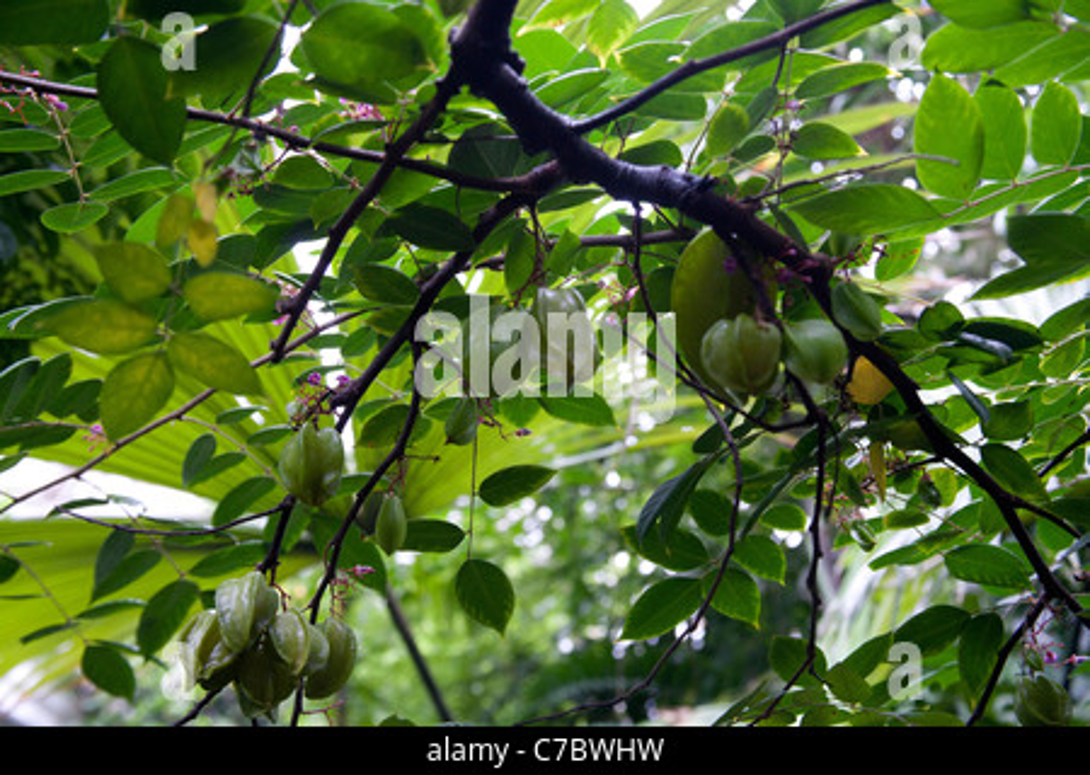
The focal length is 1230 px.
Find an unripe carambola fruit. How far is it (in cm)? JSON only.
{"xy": [706, 294], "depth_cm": 77.8}
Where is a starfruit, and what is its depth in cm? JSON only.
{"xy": [742, 354], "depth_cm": 72.7}
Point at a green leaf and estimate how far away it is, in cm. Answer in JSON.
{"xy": [865, 209], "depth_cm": 79.5}
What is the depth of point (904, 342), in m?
0.90
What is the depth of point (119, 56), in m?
0.69
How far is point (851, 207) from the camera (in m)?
0.80
